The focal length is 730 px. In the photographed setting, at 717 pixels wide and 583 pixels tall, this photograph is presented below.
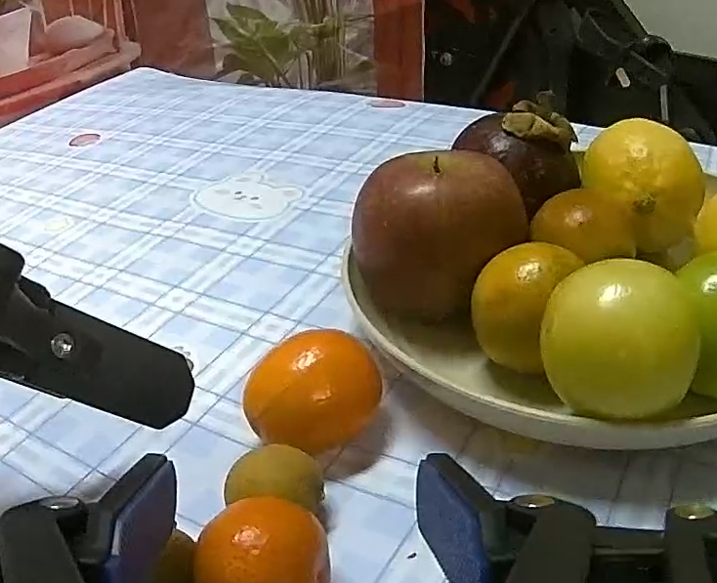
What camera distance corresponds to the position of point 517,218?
248mm

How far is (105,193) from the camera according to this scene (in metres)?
0.401

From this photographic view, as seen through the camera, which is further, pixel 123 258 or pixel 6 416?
pixel 123 258

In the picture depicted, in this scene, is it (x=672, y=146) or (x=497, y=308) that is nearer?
(x=497, y=308)

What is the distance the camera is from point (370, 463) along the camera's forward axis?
0.217 meters

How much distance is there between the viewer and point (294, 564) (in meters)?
0.152

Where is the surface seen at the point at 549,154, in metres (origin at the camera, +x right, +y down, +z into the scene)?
(0.076, -0.054, 0.281)

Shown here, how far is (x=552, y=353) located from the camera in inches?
7.53

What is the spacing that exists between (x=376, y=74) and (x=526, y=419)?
1047mm

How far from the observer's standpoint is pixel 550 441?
0.640 ft

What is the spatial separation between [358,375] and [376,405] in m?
0.013

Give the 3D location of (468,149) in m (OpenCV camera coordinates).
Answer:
(0.044, -0.056, 0.284)

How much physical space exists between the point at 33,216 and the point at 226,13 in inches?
27.77

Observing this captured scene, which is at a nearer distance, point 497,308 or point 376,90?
point 497,308

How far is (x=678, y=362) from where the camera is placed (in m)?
0.177

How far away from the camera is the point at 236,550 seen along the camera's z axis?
0.495 ft

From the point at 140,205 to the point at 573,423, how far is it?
27.6 cm

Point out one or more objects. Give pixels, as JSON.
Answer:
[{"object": "beige plate", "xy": [451, 372]}]
